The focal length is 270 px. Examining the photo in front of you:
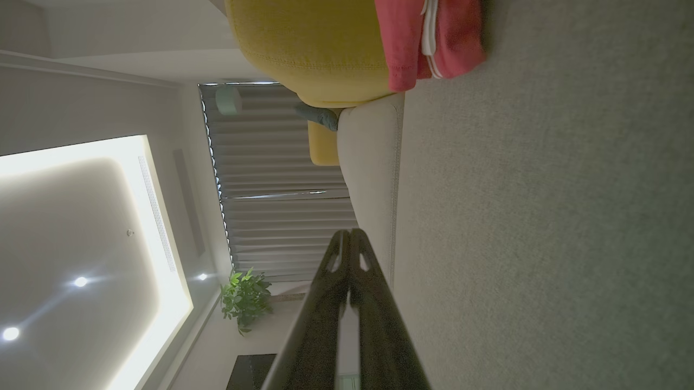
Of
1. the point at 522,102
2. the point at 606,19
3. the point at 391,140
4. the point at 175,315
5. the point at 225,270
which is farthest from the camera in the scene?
the point at 225,270

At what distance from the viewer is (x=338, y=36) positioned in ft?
1.519

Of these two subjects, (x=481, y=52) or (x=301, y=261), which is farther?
(x=301, y=261)

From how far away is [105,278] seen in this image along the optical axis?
2.430 m

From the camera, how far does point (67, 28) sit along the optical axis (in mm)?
1498

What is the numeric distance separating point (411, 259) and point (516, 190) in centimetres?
19.8

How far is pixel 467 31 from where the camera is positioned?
0.164 metres

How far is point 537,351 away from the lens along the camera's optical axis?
14.5 centimetres

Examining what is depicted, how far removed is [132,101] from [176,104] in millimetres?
852

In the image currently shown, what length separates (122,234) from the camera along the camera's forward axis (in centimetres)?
265.0

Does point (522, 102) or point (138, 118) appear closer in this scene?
point (522, 102)

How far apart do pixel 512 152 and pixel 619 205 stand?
0.208 ft

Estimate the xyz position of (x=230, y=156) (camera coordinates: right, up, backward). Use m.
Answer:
(-1.670, 0.849, -3.783)

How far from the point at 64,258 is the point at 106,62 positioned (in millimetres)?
1548

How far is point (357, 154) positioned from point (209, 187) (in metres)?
3.531

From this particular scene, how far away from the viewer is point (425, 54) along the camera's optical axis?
0.189 meters

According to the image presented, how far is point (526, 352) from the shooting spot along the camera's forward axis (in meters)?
0.153

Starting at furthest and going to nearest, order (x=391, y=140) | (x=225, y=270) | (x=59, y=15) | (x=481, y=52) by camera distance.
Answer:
(x=225, y=270) → (x=59, y=15) → (x=391, y=140) → (x=481, y=52)

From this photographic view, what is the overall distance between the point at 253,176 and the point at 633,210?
412.8 centimetres

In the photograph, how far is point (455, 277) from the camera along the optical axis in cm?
22.4

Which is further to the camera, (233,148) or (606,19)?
(233,148)

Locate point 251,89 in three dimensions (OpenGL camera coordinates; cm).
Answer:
(-125.4, 167.0, -347.3)

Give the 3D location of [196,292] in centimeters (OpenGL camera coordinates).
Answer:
(-223.0, -111.8, -389.3)
